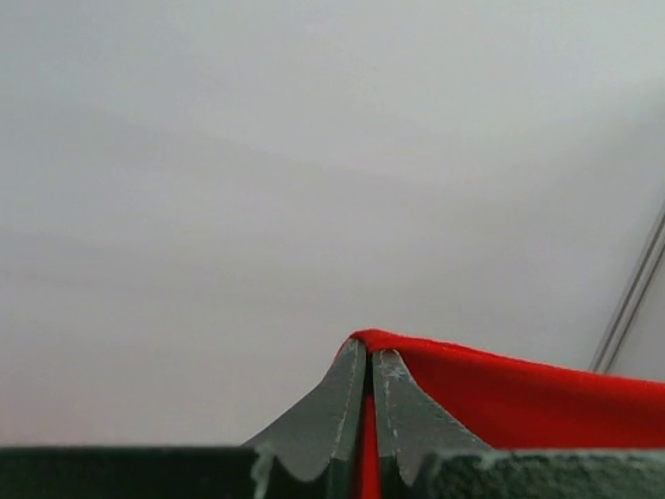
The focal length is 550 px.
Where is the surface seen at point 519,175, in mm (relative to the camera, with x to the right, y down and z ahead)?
(290, -115, 842)

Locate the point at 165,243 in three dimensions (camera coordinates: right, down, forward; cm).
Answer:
(-21.0, -0.6, 71.1)

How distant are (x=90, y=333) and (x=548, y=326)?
75.0 cm

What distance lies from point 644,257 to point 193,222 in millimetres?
806

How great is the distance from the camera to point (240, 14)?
64.7cm

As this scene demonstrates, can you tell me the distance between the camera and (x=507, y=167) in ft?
2.725

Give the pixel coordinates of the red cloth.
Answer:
(595, 399)

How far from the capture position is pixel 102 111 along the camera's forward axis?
641 mm

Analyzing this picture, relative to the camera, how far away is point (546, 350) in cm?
99.0

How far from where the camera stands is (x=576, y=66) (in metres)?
0.805

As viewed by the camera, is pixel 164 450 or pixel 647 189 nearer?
pixel 164 450

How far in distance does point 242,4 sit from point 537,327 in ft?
2.313

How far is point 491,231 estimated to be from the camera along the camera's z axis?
2.829 ft

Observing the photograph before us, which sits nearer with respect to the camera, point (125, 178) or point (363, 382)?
point (363, 382)

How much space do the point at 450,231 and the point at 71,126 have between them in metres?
0.522

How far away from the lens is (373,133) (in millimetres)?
748

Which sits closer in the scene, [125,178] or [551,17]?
[125,178]

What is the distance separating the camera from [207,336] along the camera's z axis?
2.527 ft
